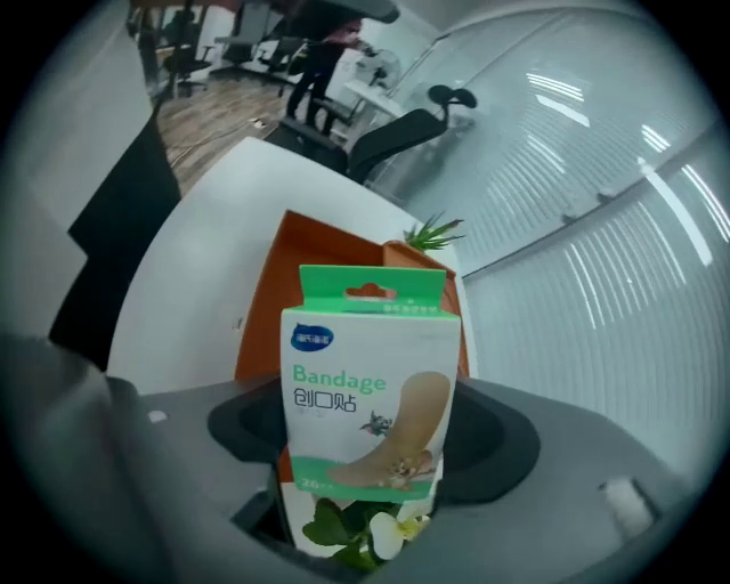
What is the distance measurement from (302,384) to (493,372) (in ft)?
1.52

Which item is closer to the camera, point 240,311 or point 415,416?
point 415,416

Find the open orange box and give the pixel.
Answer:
(272,291)

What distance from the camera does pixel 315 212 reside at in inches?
10.56

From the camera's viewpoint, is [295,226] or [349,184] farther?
[349,184]

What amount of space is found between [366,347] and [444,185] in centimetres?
80.1

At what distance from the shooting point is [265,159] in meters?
0.25

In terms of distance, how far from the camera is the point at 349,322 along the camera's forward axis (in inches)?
2.49

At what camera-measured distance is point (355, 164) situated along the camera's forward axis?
0.79 m

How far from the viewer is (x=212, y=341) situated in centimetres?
13.2

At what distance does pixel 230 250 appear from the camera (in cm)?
17.5

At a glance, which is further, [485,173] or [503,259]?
[485,173]

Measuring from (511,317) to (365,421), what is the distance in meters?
0.45

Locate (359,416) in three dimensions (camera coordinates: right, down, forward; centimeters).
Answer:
(-0.3, 5.1, 5.9)

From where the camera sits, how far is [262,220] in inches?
8.35

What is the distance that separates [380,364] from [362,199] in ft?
1.21

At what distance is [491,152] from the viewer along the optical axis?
43.9cm

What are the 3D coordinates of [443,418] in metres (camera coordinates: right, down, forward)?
(0.033, 0.055, 0.060)
